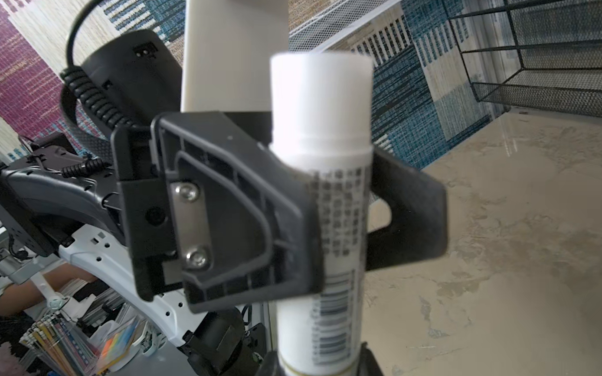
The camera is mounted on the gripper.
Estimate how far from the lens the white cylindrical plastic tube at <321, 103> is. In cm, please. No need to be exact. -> Close to 6 cm.
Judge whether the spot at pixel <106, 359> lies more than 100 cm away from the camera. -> Nope
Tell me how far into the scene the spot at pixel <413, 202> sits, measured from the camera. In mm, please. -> Maybe 64 mm.
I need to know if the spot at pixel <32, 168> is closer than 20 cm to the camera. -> Nope
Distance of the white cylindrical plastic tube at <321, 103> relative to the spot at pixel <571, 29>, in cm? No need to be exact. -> Straight line: 71 cm.
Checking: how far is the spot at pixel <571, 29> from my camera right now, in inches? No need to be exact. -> Estimated at 20 in.
